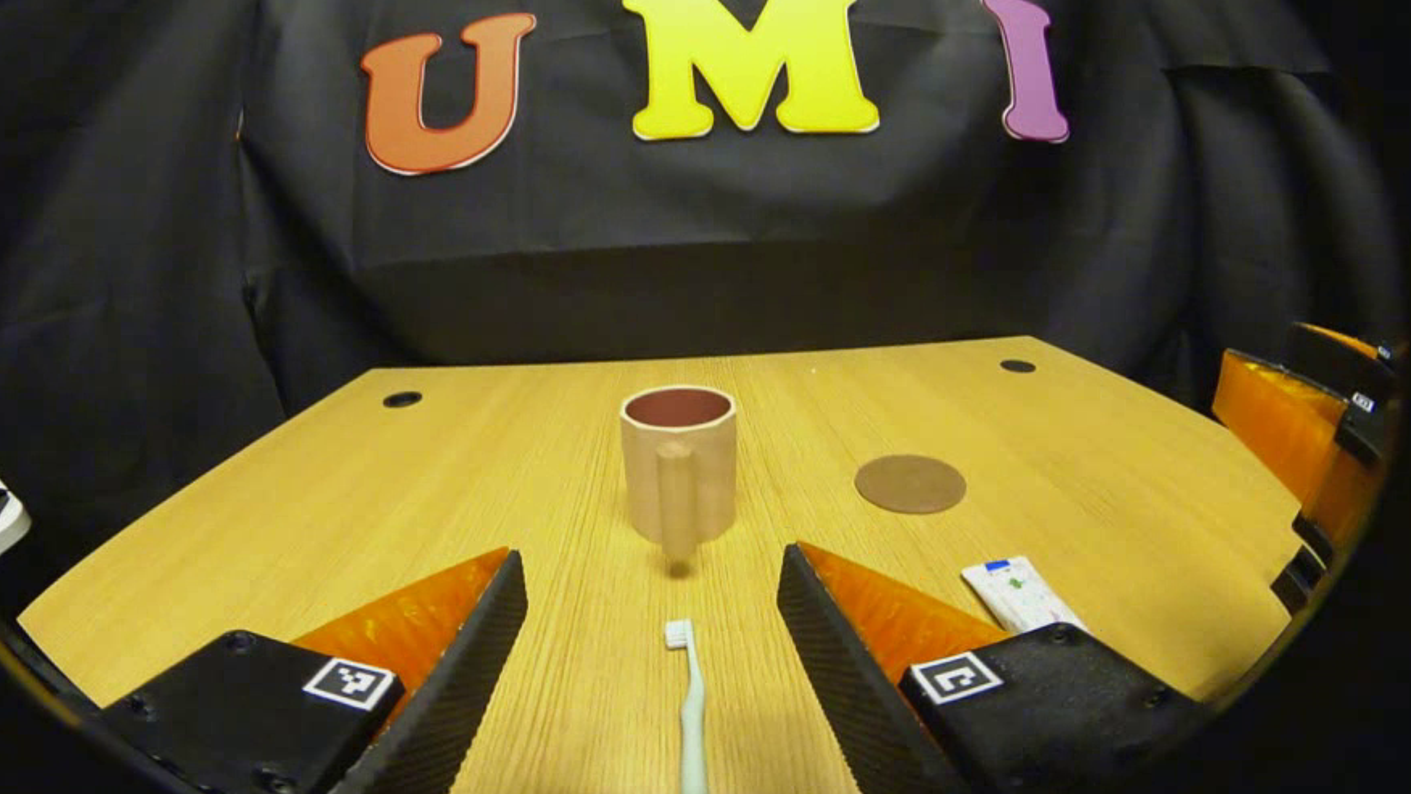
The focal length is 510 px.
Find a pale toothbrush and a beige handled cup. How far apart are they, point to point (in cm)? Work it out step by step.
Pale toothbrush: at (680, 630), depth ≈ 22.7 cm
Beige handled cup: at (672, 493), depth ≈ 24.9 cm
Gap across the image ≈ 8.1 cm
Depth gap = 24.9 - 22.7 = 2.2 cm
Total distance = √(gap across the image² + depth gap²) = √(8.1² + 2.2²) = 8.4 cm
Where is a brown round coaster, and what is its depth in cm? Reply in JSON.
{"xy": [901, 482], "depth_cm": 34.3}
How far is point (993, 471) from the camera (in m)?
0.34
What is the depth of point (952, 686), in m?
0.06
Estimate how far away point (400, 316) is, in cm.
67.3
